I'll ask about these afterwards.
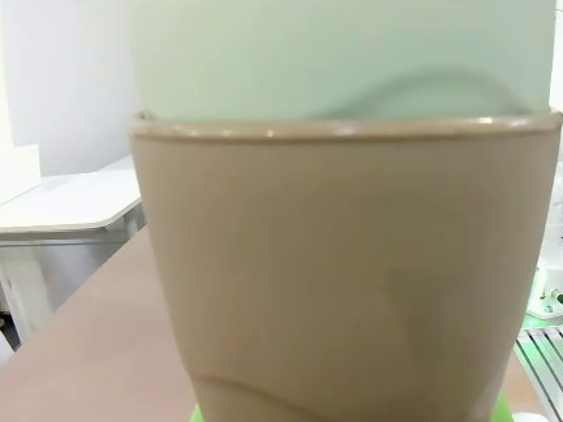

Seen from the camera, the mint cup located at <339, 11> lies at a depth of 5.6 centimeters.
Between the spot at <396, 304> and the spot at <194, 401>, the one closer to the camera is the spot at <396, 304>.
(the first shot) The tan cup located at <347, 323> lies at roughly 6.6 centimeters from the camera.
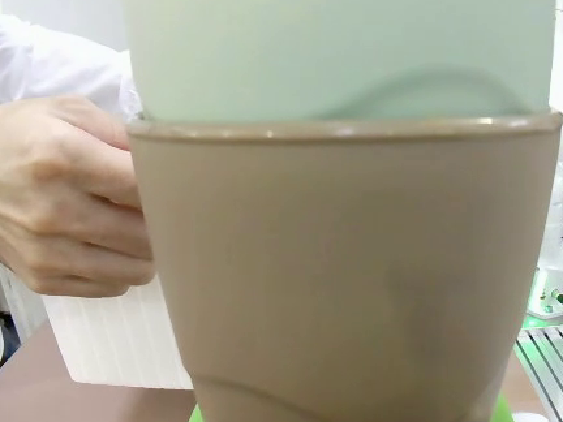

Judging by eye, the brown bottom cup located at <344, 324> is 6.5 centimeters from the camera.
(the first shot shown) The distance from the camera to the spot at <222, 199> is 6.3 centimeters.
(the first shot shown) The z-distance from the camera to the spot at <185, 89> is 6.6 centimeters.
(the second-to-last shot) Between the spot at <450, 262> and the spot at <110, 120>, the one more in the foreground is the spot at <450, 262>.
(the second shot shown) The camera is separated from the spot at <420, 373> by 6.9 centimeters.
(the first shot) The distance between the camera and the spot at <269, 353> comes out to 7.1 centimeters.
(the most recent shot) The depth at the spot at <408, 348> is 6.6 centimeters.
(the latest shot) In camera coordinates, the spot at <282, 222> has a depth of 6.1 centimeters.
